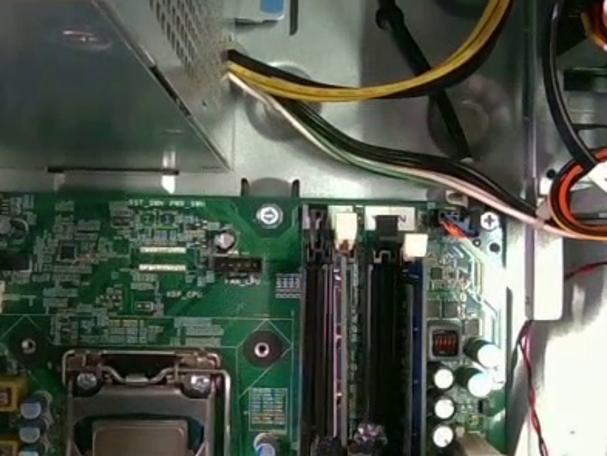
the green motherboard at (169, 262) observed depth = 7.9 in
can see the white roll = N
